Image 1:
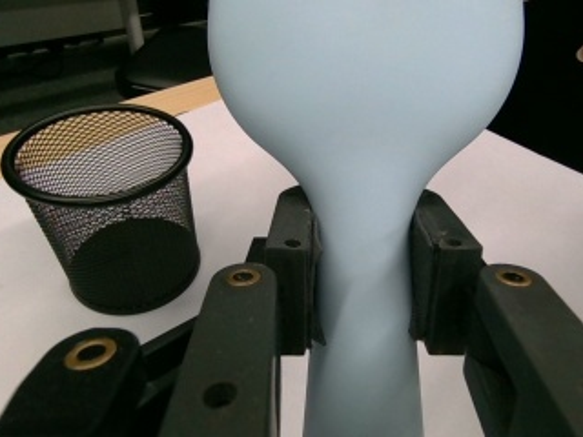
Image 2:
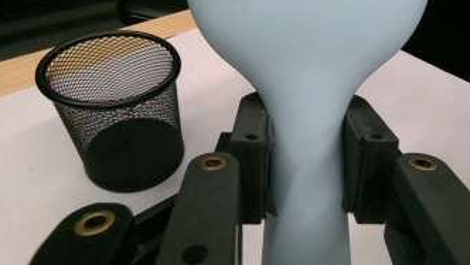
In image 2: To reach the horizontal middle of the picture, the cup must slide right.
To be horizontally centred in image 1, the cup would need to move right.
